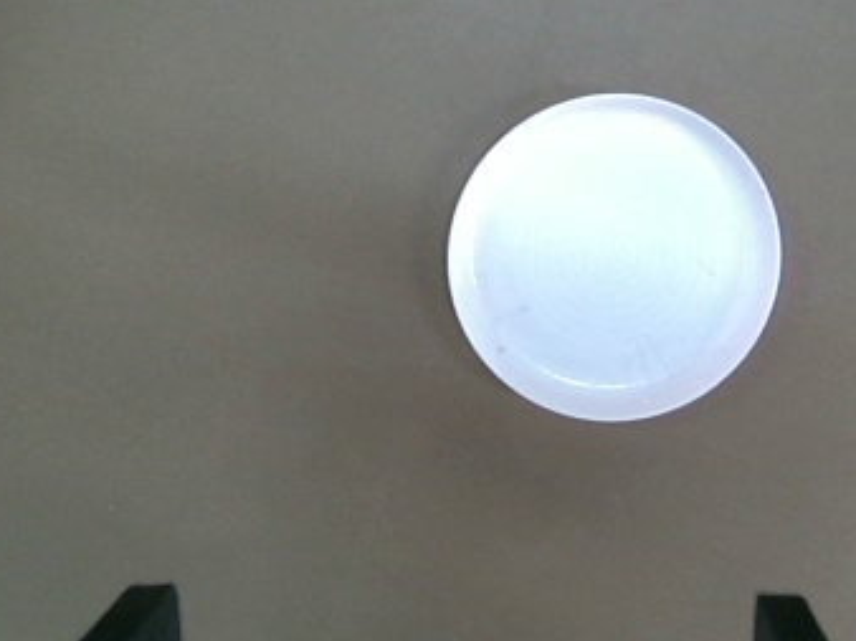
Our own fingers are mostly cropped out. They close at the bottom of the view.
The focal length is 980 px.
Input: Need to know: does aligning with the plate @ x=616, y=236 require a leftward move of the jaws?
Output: No.
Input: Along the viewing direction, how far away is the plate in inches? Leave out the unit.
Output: 21.9
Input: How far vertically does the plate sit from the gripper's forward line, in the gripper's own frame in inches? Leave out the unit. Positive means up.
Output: 1.1
